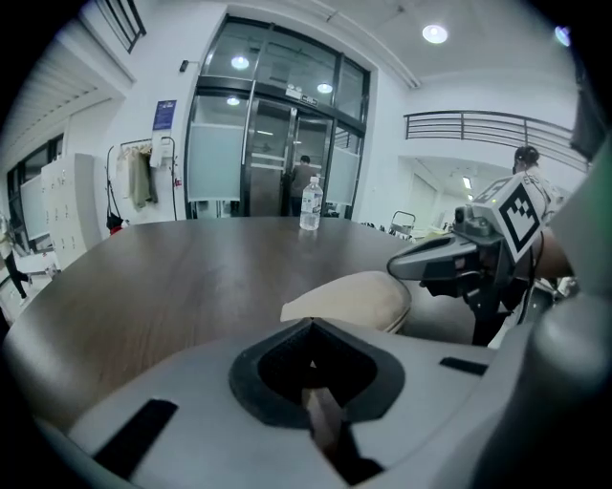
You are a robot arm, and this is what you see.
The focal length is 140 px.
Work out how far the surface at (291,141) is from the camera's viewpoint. 8 ft
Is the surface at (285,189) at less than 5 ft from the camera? no
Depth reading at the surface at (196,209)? 7 ft
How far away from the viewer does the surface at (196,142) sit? 5 ft
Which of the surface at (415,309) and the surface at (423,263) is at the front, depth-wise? the surface at (423,263)
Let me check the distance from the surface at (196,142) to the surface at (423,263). 10 ft
